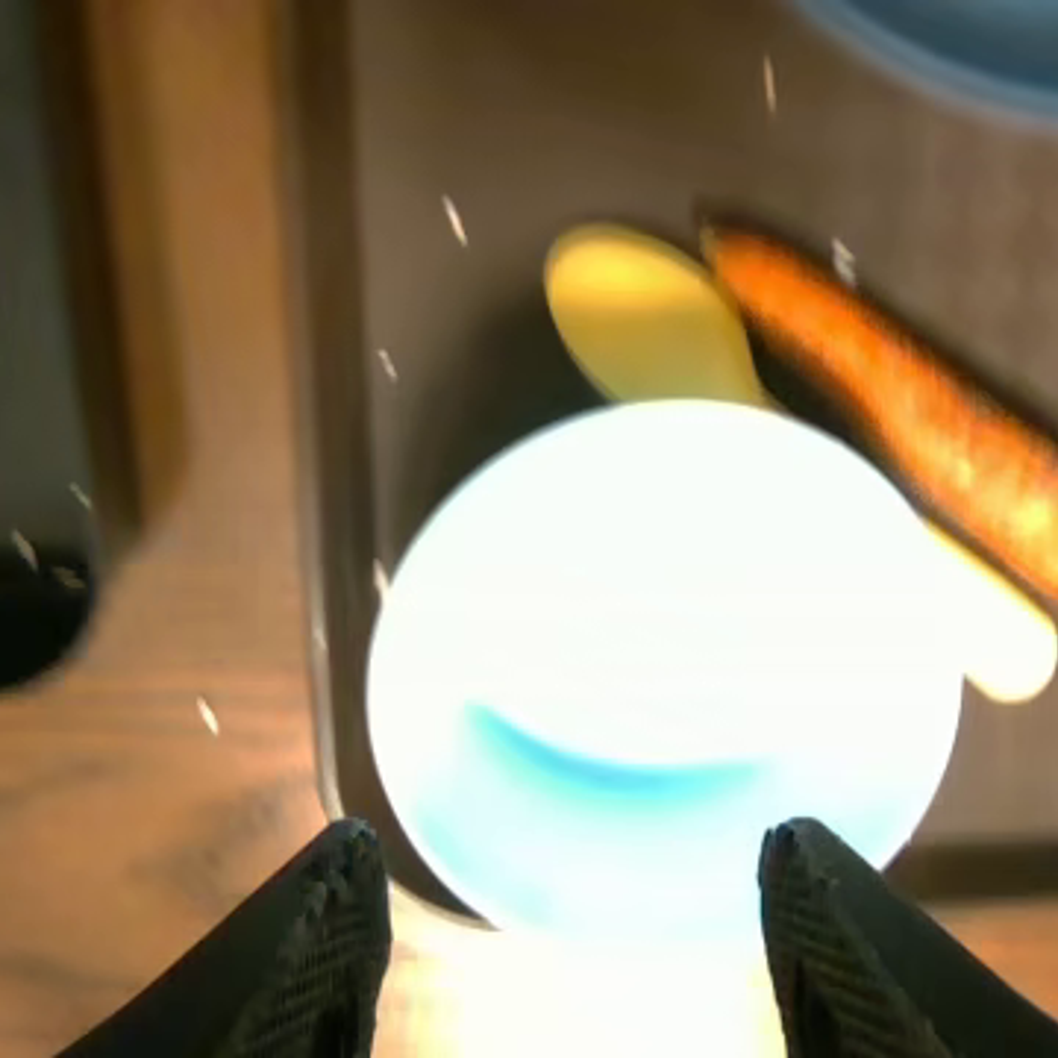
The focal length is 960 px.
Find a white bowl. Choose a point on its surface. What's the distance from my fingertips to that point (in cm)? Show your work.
Where the fingertips would meet: pixel (555, 869), depth ≈ 9.5 cm
White bowl: pixel (665, 671), depth ≈ 23.9 cm
Forward = object depth - fingertip depth = 23.9 - 9.5 = 14.4 cm
Right of the fingertips ≈ 2.6 cm
Down from the fingertips ≈ 0.1 cm
Distance = √(forward² + right² + down²) = √(14.4² + 2.6² + 0.1²) = 14.6 cm
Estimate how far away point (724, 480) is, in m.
0.22
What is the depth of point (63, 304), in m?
0.21
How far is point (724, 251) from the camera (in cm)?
20.8
